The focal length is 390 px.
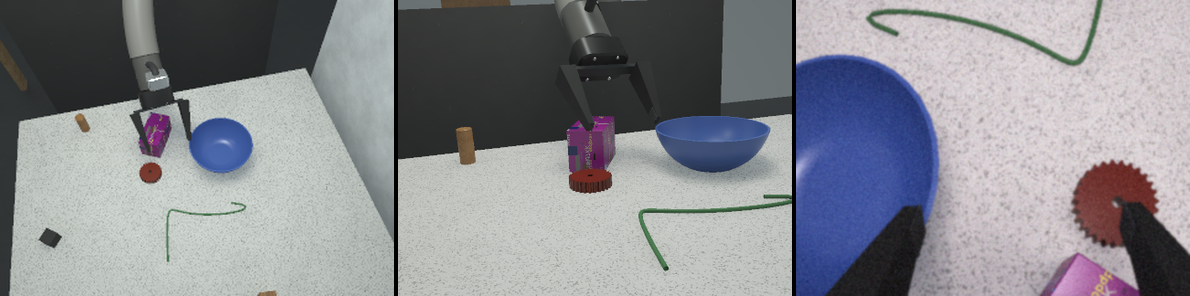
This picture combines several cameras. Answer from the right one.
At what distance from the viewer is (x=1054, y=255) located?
0.22 metres

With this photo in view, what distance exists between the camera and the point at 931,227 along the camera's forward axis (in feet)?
0.77

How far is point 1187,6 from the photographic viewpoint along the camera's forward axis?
11.45 inches

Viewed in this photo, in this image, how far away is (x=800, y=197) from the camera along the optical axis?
0.783 feet

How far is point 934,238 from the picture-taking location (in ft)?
0.76

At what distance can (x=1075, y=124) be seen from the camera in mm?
254

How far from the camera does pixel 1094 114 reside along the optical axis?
0.841ft
